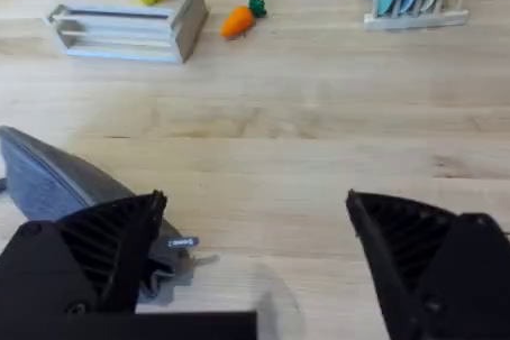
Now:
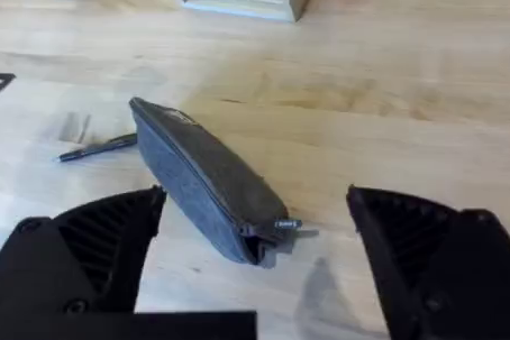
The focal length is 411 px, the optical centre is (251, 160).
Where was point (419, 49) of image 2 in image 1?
[299, 81]
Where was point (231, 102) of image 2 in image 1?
[119, 138]
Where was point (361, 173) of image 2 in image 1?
[257, 193]
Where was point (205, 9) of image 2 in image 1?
[90, 55]
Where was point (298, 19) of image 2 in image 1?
[185, 61]
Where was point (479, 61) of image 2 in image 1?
[351, 87]
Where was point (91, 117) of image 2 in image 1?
out of view
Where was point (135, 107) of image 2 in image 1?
[3, 133]
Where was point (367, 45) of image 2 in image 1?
[252, 79]
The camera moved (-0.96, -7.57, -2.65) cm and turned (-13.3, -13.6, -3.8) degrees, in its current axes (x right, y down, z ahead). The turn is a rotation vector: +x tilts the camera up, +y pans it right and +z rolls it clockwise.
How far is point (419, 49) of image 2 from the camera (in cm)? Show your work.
Match in image 1: (299, 81)
Lens distortion: small
With the camera's turn undone = (299, 81) rotated by (13.3, 13.6, 3.8) degrees = (421, -26)
Disparity in y = -26 - 49 = -75 px
Pixels from centre = -26 - 160 = -186 px
Depth = (focal length · move down - pixels from centre · move ahead) / disparity = (411 · (-7.57) - (-186) · (-2.65)) / (-75) = (-3111.27 - 492.9) / (-75) = -3604.17 / (-75) = 48.1 cm
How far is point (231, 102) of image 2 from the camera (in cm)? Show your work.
Match in image 1: (119, 138)
Lens distortion: small
With the camera's turn undone = (119, 138) rotated by (13.3, 13.6, 3.8) degrees = (223, 37)
Disparity in y = 37 - 102 = -65 px
Pixels from centre = 37 - 160 = -123 px
Depth = (focal length · move down - pixels from centre · move ahead) / disparity = (411 · (-7.57) - (-123) · (-2.65)) / (-65) = (-3111.27 - 325.95) / (-65) = -3437.22 / (-65) = 52.9 cm
